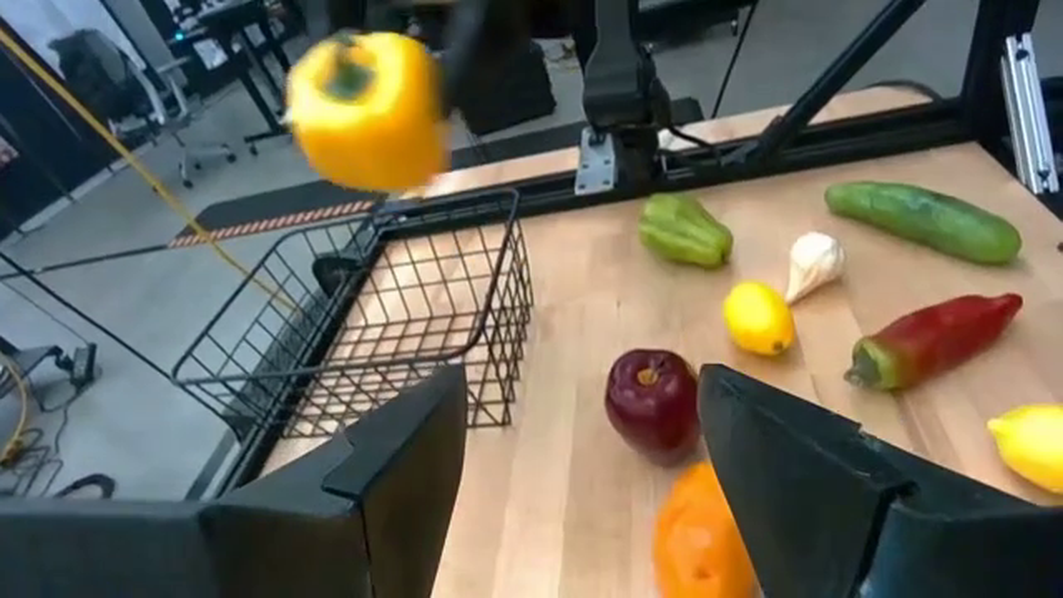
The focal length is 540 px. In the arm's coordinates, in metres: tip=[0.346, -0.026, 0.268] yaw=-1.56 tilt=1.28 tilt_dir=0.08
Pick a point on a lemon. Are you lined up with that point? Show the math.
Lemon: pixel (758, 318)
Where the gripper would land if it went straight down: below the image
Error right in the image ≈ 0.112 m
Error up in the image ≈ 0.254 m
Image right, in the arm's axes = (cos(yaw), sin(yaw)) = (cos(-1.56), sin(-1.56)) = (0.011, -1.000)
Image up, in the arm's axes = (-sin(yaw), cos(yaw)) = (1.000, 0.011)
Move = error right · image right + error up · image up = 0.112 · (0.011, -1.000) + 0.254 · (1.000, 0.011) = (0.255, -0.109) m
Goal = tip + move = (0.346, -0.026) + (0.255, -0.109) = (0.601, -0.135) m
Distance to move = √(0.255² + (-0.109)²) = 0.277 m
Lined up (within 0.02 m)? 0.277 ≥ 0.02, so no
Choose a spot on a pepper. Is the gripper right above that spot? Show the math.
Pepper: pixel (950, 331)
Where the gripper would land if it went straight down: below the image
Error right in the image ≈ 0.233 m
Error up in the image ≈ 0.214 m
Image right, in the arm's axes = (cos(yaw), sin(yaw)) = (cos(-1.56), sin(-1.56)) = (0.011, -1.000)
Image up, in the arm's axes = (-sin(yaw), cos(yaw)) = (1.000, 0.011)
Move = error right · image right + error up · image up = 0.233 · (0.011, -1.000) + 0.214 · (1.000, 0.011) = (0.217, -0.231) m
Goal = tip + move = (0.346, -0.026) + (0.217, -0.231) = (0.563, -0.257) m
Distance to move = √(0.217² + (-0.231)²) = 0.317 m
Lined up (within 0.02 m)? 0.317 ≥ 0.02, so no
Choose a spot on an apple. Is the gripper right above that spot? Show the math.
Apple: pixel (651, 387)
Where the gripper would land if it went straight down: below the image
Error right in the image ≈ 0.018 m
Error up in the image ≈ 0.174 m
Image right, in the arm's axes = (cos(yaw), sin(yaw)) = (cos(-1.56), sin(-1.56)) = (0.011, -1.000)
Image up, in the arm's axes = (-sin(yaw), cos(yaw)) = (1.000, 0.011)
Move = error right · image right + error up · image up = 0.018 · (0.011, -1.000) + 0.174 · (1.000, 0.011) = (0.174, -0.016) m
Goal = tip + move = (0.346, -0.026) + (0.174, -0.016) = (0.520, -0.042) m
Distance to move = √(0.174² + (-0.016)²) = 0.175 m
Lined up (within 0.02 m)? 0.175 ≥ 0.02, so no
